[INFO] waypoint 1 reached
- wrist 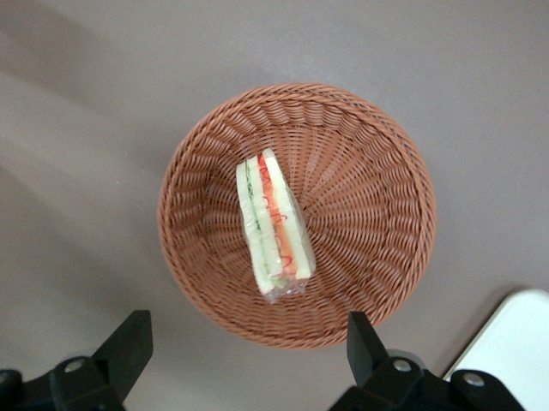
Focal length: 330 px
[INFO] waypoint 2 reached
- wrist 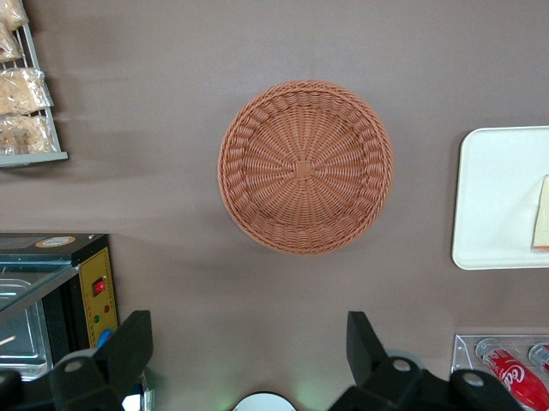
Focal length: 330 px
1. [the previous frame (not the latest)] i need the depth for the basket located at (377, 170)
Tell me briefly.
The basket located at (377, 170) sits 37 centimeters from the camera.
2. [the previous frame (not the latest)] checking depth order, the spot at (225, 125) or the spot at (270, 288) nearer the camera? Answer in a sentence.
For the spot at (225, 125) versus the spot at (270, 288), closer to the camera is the spot at (270, 288).
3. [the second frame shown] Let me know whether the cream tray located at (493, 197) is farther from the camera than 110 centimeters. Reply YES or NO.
NO
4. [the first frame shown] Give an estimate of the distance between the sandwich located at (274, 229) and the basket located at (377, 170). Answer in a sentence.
The direct distance between the sandwich located at (274, 229) and the basket located at (377, 170) works out to 15 centimeters.
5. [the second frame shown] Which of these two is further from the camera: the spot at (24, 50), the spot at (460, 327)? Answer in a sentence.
From the camera's viewpoint, the farther of the spot at (24, 50) and the spot at (460, 327) is the spot at (460, 327).
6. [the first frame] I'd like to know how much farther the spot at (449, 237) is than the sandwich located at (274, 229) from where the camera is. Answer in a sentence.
The camera's distance to the spot at (449, 237) is greater than its distance to the sandwich located at (274, 229) by 9 centimeters.
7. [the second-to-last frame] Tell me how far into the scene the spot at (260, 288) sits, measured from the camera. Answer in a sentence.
Relative to the camera, the spot at (260, 288) sits at a depth of 29 centimeters.
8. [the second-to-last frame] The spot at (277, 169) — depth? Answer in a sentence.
Relative to the camera, the spot at (277, 169) sits at a depth of 34 centimeters.
